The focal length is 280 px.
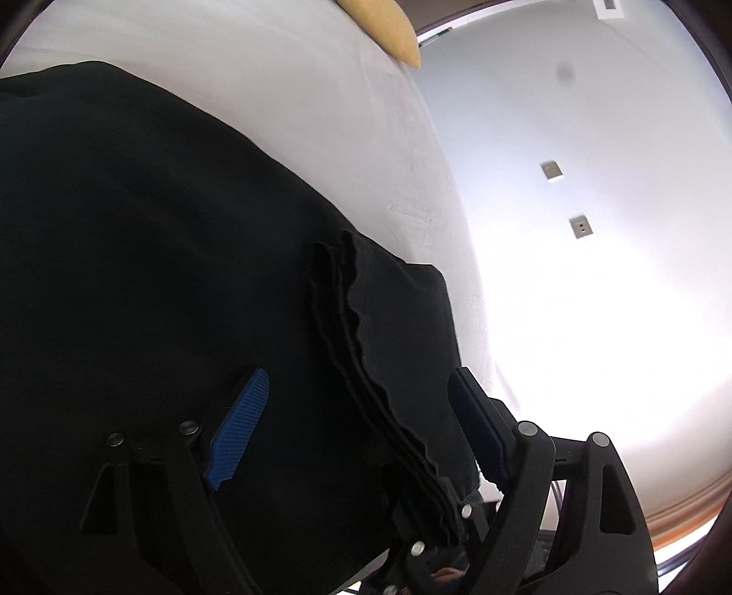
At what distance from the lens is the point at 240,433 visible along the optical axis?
8.5 cm

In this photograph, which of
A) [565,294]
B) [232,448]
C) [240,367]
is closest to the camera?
[232,448]

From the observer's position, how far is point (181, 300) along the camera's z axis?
0.322 ft

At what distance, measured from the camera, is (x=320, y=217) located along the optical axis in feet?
0.549

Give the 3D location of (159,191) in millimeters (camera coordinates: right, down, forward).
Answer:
(-87, -47, 92)

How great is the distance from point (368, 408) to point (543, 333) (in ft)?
5.284

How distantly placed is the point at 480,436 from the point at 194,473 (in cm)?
8.8

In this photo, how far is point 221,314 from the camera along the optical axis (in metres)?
0.111

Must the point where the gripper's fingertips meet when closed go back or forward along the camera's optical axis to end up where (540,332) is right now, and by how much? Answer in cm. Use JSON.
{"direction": "forward", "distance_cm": 123.9}

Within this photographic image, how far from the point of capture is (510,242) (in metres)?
1.477

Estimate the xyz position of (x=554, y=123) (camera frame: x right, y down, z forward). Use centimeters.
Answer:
(140.0, -128.4, 137.5)

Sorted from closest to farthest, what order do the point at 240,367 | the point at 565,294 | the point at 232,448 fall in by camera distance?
the point at 232,448 < the point at 240,367 < the point at 565,294

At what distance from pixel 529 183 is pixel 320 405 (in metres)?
1.870

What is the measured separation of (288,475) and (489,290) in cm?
162.7

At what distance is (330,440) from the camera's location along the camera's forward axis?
5.28 inches

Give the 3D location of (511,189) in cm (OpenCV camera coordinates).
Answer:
(95.1, -70.2, 150.3)

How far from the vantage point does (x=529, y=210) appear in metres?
1.427

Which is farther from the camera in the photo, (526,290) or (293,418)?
(526,290)

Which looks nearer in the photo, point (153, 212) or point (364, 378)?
point (153, 212)

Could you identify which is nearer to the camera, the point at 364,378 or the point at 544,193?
the point at 364,378

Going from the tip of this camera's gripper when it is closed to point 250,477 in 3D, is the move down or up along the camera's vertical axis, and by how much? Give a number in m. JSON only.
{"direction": "down", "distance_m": 0.042}

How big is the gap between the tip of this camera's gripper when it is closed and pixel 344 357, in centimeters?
1.4

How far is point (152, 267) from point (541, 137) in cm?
219.9

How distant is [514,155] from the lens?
59.84 inches

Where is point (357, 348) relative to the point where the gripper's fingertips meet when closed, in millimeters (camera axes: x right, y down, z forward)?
(-2, -11, 7)

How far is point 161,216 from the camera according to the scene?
0.093 metres

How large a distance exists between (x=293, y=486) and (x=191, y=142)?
17.5 centimetres
